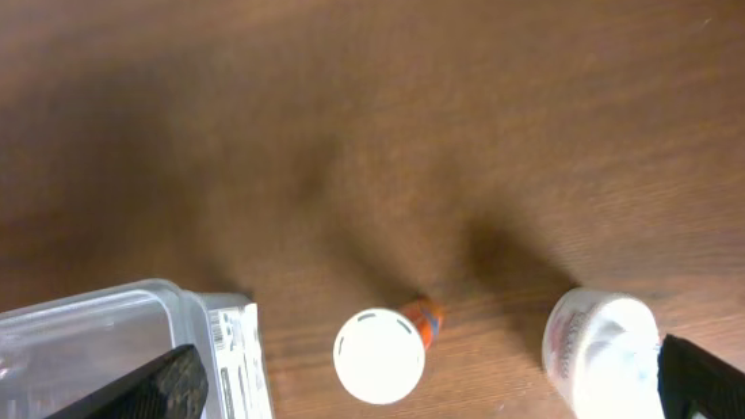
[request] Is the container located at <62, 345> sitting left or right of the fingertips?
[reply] Left
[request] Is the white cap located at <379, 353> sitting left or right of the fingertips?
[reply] Left
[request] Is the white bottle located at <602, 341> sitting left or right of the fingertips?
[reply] Right
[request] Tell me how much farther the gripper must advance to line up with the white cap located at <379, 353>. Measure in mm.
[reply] About 54 millimeters
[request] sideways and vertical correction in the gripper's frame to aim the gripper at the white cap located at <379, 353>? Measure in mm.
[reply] Left: 13 millimeters, down: 46 millimeters
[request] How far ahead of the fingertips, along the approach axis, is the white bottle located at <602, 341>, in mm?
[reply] About 75 millimeters
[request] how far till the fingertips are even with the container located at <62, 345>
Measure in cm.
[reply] About 18.5 centimeters
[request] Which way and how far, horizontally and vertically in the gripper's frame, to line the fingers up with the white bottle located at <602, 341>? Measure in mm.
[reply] Right: 80 millimeters, down: 58 millimeters
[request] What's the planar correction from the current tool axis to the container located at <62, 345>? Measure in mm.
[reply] Left: 268 millimeters, down: 161 millimeters
